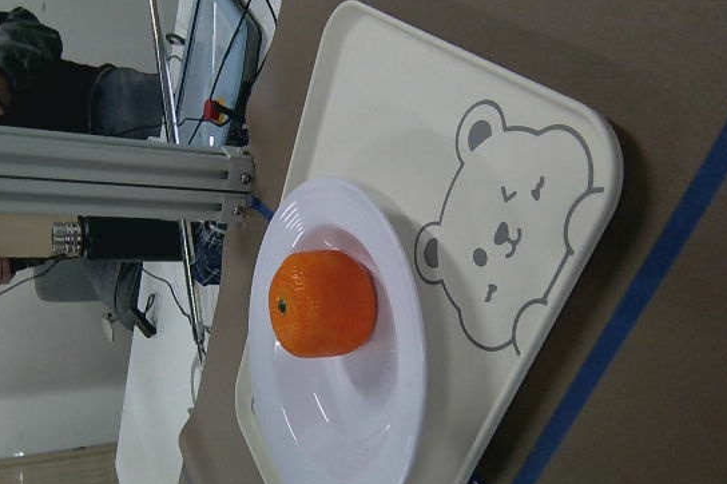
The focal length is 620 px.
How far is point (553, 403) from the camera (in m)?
0.278
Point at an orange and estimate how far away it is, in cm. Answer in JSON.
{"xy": [324, 302], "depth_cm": 36.9}
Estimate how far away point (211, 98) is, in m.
0.883
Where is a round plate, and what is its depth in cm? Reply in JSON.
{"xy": [338, 419], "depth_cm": 44.3}
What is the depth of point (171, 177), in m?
0.535
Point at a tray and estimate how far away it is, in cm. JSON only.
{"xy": [492, 173], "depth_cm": 30.6}
